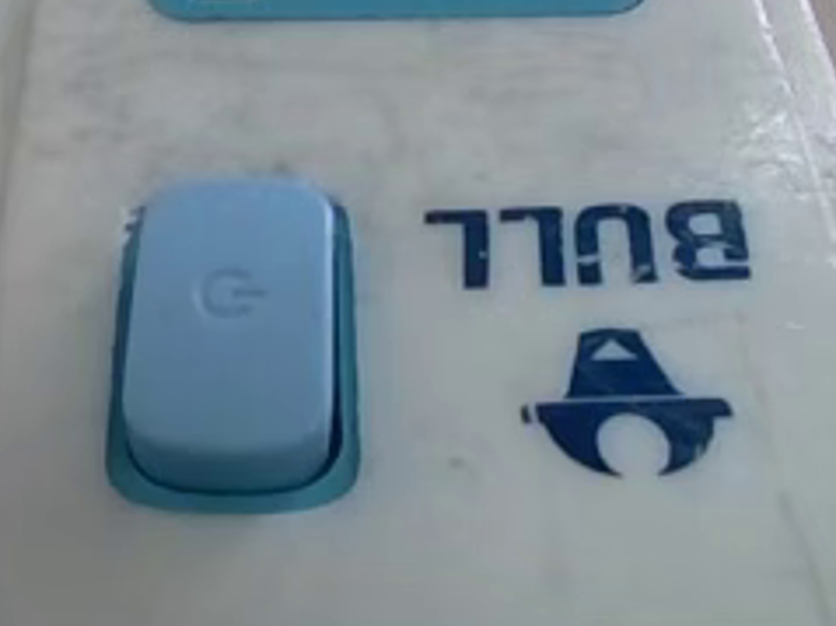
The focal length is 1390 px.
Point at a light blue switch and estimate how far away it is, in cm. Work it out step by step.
Location: (232, 292)
Edges: (124, 337), (337, 337)
Size in pixels = 337 - 124 = 213 px
Actual size ~ 1.1 cm
Depth = focal length * actual size / size in pixels = 1390 * 1.1 / 213 = 7.2 cm
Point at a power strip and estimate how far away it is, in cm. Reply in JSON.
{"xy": [435, 463], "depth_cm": 6.8}
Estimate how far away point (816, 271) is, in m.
0.074
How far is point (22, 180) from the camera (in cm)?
8.1
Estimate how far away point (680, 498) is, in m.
0.067
